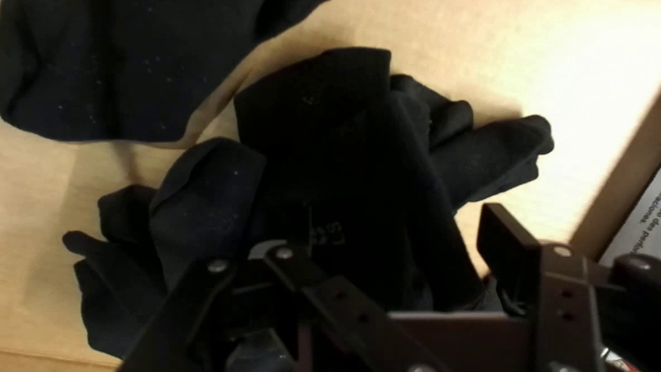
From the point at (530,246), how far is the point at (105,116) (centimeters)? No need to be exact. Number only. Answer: 19
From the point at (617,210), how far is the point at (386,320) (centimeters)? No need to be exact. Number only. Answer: 23
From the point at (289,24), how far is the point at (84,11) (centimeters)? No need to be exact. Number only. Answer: 9
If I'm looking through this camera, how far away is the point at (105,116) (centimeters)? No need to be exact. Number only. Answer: 19
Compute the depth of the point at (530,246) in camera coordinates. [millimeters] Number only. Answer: 130
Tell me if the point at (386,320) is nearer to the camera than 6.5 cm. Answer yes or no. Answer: no
